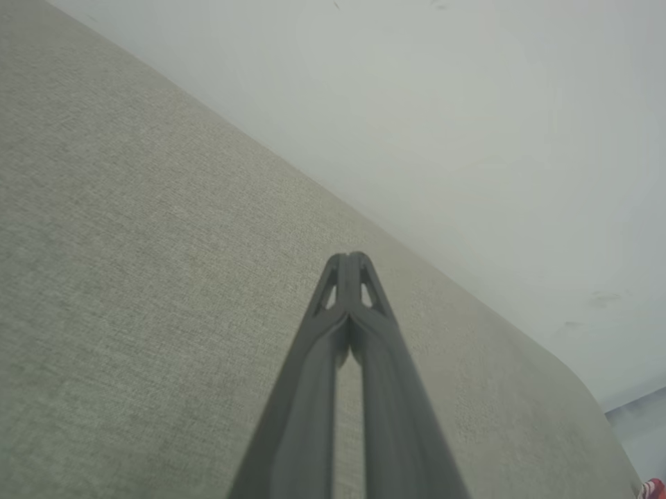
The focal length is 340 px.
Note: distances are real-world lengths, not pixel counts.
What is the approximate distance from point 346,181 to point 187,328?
46.6cm

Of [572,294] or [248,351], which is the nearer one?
[248,351]

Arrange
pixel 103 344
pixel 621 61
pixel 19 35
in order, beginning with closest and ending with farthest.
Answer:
pixel 103 344
pixel 19 35
pixel 621 61

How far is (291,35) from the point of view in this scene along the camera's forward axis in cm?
48.7

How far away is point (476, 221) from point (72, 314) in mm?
630

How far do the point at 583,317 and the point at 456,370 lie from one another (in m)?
0.680

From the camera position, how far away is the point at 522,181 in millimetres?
586

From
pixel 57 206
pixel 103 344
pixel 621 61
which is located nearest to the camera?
pixel 103 344

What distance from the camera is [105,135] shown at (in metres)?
0.250

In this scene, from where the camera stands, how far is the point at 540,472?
29.9cm

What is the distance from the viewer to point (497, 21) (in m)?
0.447

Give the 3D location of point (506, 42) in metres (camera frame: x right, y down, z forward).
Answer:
(0.252, -0.304, 0.461)

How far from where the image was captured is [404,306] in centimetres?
33.9

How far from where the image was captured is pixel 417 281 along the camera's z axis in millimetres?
400

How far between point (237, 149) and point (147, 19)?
12.45 inches

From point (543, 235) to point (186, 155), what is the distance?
2.152 ft

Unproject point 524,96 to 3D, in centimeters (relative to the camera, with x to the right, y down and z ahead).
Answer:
(30.2, -24.3, 50.2)

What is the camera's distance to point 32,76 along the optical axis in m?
0.246

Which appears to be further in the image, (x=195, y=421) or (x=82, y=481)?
(x=195, y=421)

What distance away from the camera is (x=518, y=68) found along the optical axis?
0.479 meters

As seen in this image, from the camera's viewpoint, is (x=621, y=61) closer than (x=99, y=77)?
No

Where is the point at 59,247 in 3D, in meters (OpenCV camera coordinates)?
(-0.137, -0.001, 0.180)

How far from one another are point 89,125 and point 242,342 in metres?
0.189
